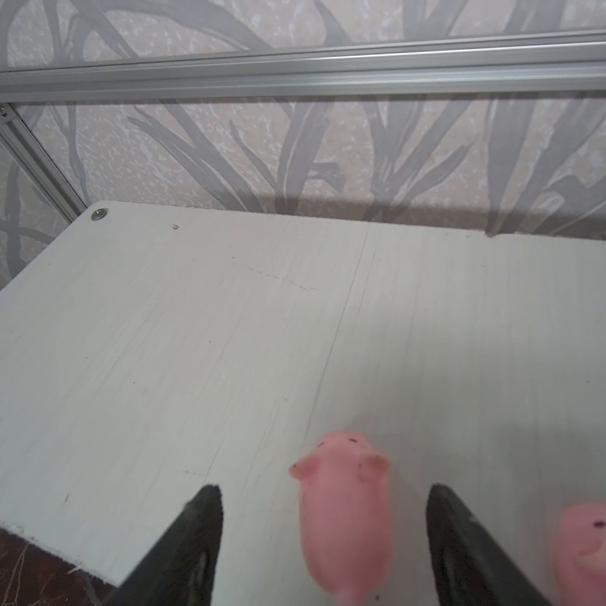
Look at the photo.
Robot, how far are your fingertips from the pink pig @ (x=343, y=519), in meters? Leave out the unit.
0.017
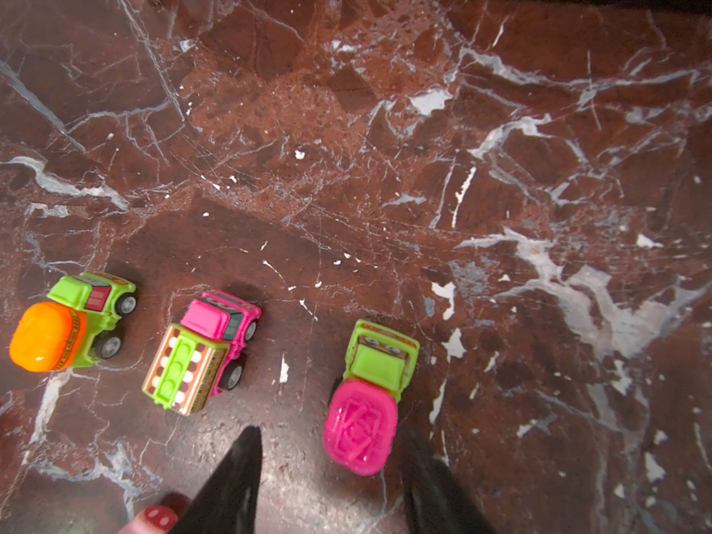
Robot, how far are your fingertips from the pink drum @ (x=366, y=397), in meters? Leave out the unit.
0.025
